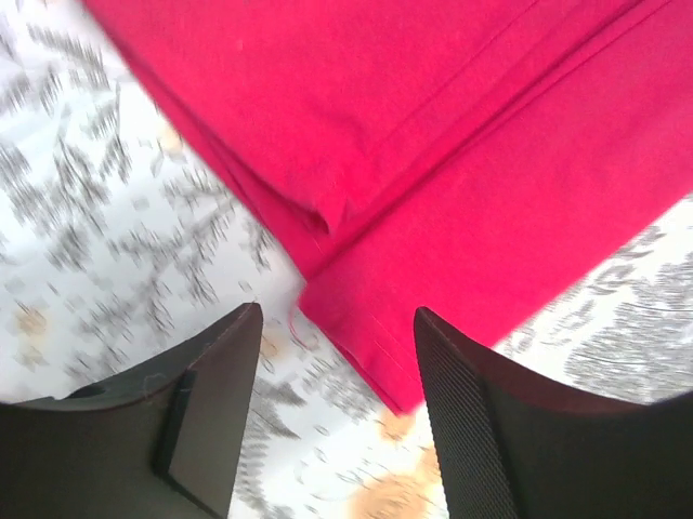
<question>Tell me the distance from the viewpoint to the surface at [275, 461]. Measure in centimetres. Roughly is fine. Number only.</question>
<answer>21</answer>
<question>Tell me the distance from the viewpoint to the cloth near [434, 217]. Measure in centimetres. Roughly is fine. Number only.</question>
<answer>19</answer>
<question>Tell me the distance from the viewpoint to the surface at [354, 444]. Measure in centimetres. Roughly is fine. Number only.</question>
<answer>22</answer>
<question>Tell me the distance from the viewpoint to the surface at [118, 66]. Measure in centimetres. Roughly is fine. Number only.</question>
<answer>16</answer>
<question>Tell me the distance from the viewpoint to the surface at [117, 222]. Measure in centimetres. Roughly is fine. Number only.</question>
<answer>17</answer>
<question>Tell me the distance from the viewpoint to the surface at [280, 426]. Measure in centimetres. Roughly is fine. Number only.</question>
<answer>21</answer>
